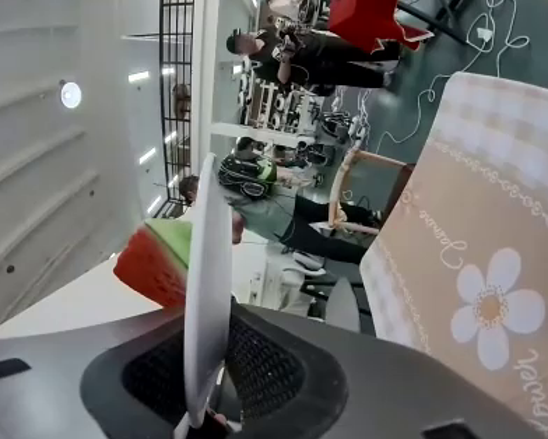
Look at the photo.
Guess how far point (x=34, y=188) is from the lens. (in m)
The depth is 3.032 metres.
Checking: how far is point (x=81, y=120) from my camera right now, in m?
Point (x=81, y=120) sits about 3.861 metres away.
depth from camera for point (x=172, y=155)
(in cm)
About 522.2 centimetres.
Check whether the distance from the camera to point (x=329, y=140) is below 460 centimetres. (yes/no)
yes
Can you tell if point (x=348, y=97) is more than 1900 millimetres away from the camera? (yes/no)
yes
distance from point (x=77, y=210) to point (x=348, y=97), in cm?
My estimate is 709.5 centimetres.
